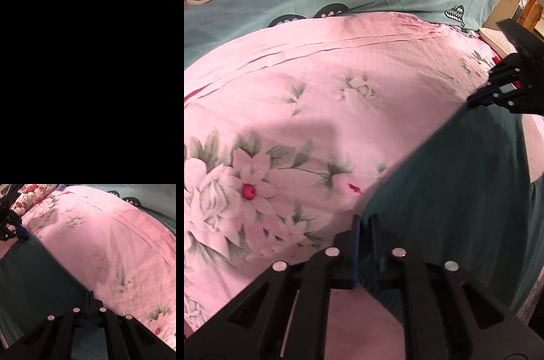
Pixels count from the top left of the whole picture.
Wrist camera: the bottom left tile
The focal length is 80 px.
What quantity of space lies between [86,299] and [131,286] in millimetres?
91

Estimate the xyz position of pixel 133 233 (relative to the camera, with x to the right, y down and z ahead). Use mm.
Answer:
(111, -94, 166)

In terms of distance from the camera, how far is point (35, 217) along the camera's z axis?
0.24 m

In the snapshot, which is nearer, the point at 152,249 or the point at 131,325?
the point at 131,325

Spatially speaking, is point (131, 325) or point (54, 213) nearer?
point (131, 325)

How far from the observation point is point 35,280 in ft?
0.49

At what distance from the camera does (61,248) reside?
0.566 feet

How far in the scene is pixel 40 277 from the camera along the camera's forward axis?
15.2 cm

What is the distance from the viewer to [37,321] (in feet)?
0.40

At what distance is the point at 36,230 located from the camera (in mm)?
205

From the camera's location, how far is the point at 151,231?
15.4cm

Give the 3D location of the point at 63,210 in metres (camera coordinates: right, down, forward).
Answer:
(-0.085, -0.212, 0.220)

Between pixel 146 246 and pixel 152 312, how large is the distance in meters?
0.15

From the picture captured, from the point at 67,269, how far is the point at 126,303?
0.411ft

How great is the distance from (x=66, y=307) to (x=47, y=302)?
38 mm

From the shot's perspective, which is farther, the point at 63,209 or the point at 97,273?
the point at 63,209

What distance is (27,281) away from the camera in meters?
0.15
